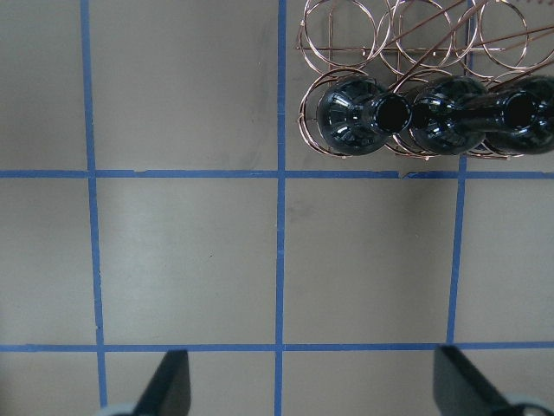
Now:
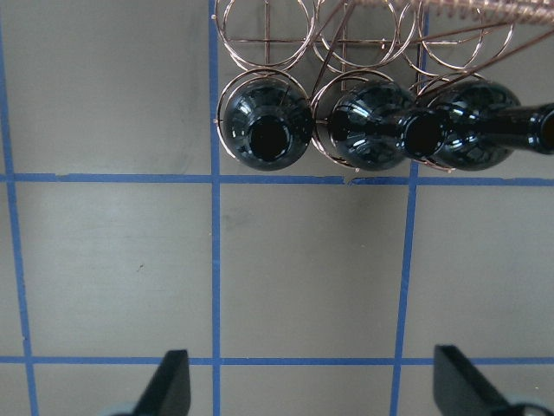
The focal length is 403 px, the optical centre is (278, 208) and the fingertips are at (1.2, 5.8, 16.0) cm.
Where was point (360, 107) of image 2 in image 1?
[440, 98]
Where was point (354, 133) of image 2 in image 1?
[435, 121]
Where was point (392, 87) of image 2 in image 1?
[465, 80]
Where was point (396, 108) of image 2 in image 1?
[473, 97]
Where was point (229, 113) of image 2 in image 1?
[325, 106]
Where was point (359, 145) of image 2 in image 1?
[440, 130]
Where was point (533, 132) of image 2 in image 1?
out of view
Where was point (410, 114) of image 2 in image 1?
[501, 97]
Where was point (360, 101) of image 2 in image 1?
[438, 94]
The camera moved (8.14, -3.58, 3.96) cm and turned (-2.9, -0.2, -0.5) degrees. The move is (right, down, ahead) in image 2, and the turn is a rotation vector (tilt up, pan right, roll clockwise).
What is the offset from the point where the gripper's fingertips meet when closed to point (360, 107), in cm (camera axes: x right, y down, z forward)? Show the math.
Match in image 1: (440, 98)
Lens distortion: small
With the camera's turn undone = (440, 98) rotated by (2.9, 0.2, 0.5) degrees = (445, 77)
Parallax in x = 445 - 360 = 85 px
Pixels from centre = 445 - 278 = 167 px
Depth = (focal length * move right - pixels from centre * move ahead) / parallax = (403 * 8.14 - 167 * 3.96) / 85 = (3280.42 - 661.32) / 85 = 2619.1 / 85 = 30.8 cm
Right of the camera = (x - centre x) * depth / focal length = (360 - 278) * 30.8 / 403 = 6.3 cm
Down from the camera = (y - centre y) * depth / focal length = (107 - 208) * 30.8 / 403 = -7.7 cm
Offset = (right, down, depth) - fingertips = (6.3, -7.7, 30.8) - (1.2, 5.8, 16.0) = (5.1, -13.5, 14.8) cm
Between the fingers? no
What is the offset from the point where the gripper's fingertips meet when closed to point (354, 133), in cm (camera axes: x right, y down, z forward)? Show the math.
Match in image 1: (435, 121)
Lens distortion: small
With the camera's turn undone = (435, 121) rotated by (2.9, 0.2, 0.5) degrees = (439, 101)
Parallax in x = 439 - 354 = 85 px
Pixels from centre = 439 - 278 = 161 px
Depth = (focal length * move right - pixels from centre * move ahead) / parallax = (403 * 8.14 - 161 * 3.96) / 85 = (3280.42 - 637.56) / 85 = 2642.86 / 85 = 31.1 cm
Right of the camera = (x - centre x) * depth / focal length = (354 - 278) * 31.1 / 403 = 5.9 cm
Down from the camera = (y - centre y) * depth / focal length = (133 - 208) * 31.1 / 403 = -5.8 cm
Offset = (right, down, depth) - fingertips = (5.9, -5.8, 31.1) - (1.2, 5.8, 16.0) = (4.7, -11.6, 15.1) cm
Between the fingers? no
